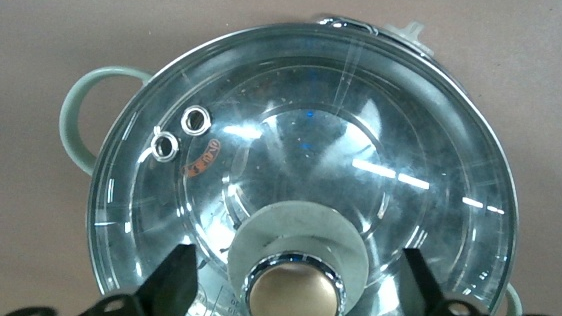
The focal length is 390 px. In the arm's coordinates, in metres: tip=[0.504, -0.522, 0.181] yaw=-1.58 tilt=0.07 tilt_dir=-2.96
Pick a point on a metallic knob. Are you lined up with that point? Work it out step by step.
Metallic knob: pixel (296, 299)
Spot straight below the gripper: (298, 271)
Offset right in the picture ≈ -0.001 m
Offset up in the picture ≈ -0.008 m
Picture right, in the arm's axes = (cos(yaw), sin(yaw)) = (cos(-1.58), sin(-1.58)) = (-0.009, -1.000)
Picture up, in the arm's axes = (-sin(yaw), cos(yaw)) = (1.000, -0.009)
Move = offset right × picture right + offset up × picture up = -0.001 × (-0.009, -1.000) + (-0.008) × (1.000, -0.009) = (-0.008, 0.001) m
Goal = tip + move = (0.504, -0.522) + (-0.008, 0.001) = (0.496, -0.521) m
Length of the move = √((-0.008)² + 0.001²) = 0.008 m
Lined up (within 0.02 m)? 0.008 < 0.02, so yes
